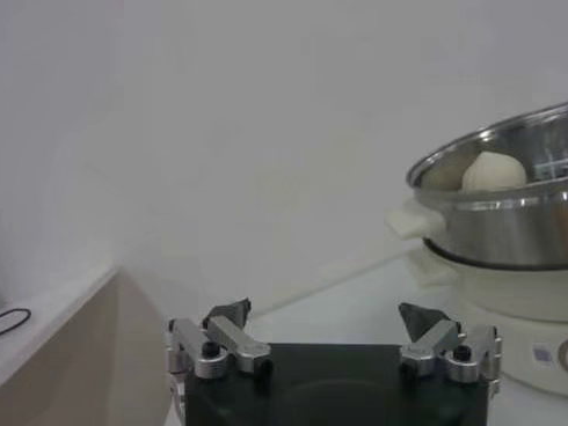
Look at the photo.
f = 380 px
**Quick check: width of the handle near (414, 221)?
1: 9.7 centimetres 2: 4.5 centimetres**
2

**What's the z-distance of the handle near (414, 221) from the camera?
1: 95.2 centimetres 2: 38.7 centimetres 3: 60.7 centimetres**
2

